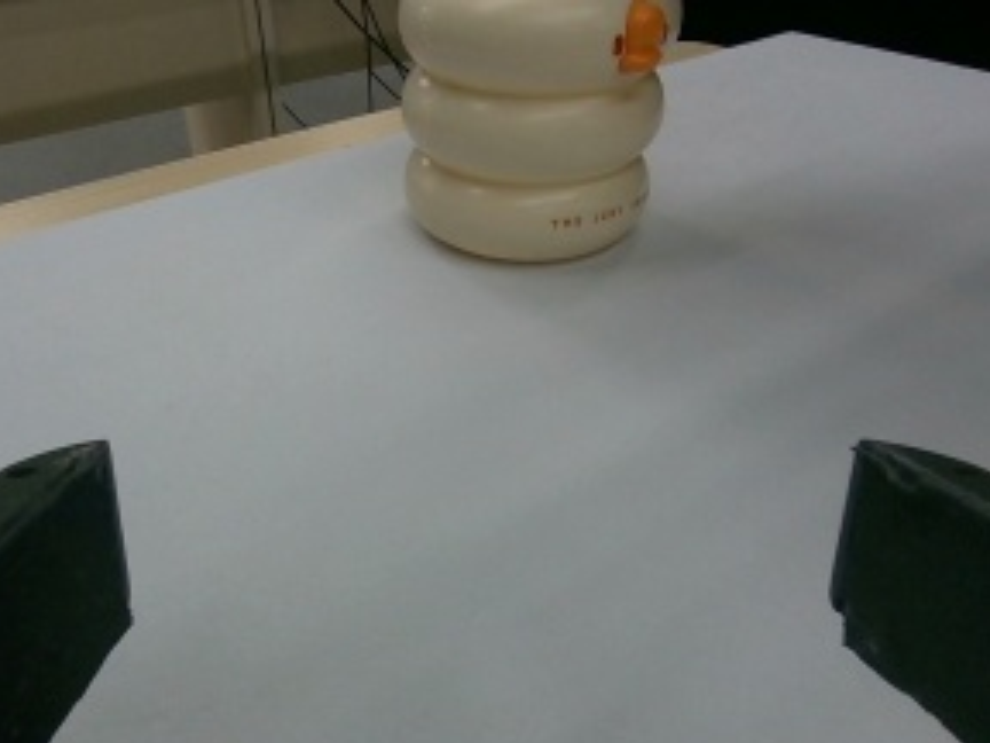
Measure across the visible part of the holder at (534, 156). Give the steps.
True span ≈ 9.3 cm
Edge pixels: (410, 130), (654, 130)
Apparent span = 654 − 410 = 244 px
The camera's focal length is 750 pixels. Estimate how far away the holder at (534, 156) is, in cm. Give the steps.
Distance from the camera = focal length × true span / apparent span = 750 × 9.3 / 244 = 28.6 cm
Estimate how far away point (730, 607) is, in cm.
17.9
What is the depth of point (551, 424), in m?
0.231
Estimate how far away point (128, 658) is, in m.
0.169
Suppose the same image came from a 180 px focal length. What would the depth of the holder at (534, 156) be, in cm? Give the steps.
Distance from the camera = focal length × true span / apparent span = 180 × 9.3 / 244 = 6.9 cm
